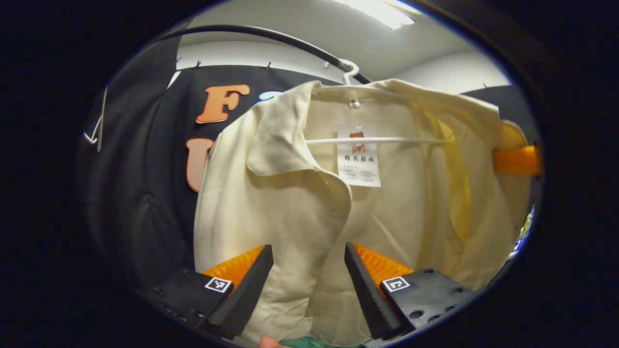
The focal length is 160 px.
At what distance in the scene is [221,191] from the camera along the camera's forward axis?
0.464ft

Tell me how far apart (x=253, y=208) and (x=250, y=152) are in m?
0.068

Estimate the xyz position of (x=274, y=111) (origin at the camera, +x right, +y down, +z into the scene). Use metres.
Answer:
(-0.040, -0.087, 0.165)

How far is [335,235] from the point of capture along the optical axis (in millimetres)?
160

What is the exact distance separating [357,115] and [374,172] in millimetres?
93

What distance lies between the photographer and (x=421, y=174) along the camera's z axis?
14.1cm

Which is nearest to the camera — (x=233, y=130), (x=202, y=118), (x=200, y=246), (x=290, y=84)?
(x=200, y=246)

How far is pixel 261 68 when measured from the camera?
0.782m

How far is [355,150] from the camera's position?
0.553ft

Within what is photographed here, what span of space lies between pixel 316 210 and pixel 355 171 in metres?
0.064

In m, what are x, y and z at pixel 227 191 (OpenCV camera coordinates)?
(-0.084, 0.018, 0.142)

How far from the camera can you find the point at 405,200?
14.9 cm

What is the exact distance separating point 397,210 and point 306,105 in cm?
17.1

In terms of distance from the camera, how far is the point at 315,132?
182mm

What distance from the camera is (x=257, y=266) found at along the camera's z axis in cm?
9.7

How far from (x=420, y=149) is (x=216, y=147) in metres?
0.248

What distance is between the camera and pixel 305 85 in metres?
0.168

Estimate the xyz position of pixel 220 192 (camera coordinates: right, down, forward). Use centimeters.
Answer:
(-9.2, 1.9, 14.1)

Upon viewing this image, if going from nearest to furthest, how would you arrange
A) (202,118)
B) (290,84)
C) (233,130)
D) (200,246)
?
(200,246), (233,130), (202,118), (290,84)

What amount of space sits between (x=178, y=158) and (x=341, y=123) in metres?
0.792

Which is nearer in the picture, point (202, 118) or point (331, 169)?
point (331, 169)

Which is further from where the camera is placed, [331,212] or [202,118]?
[202,118]

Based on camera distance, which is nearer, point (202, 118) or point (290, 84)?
point (202, 118)
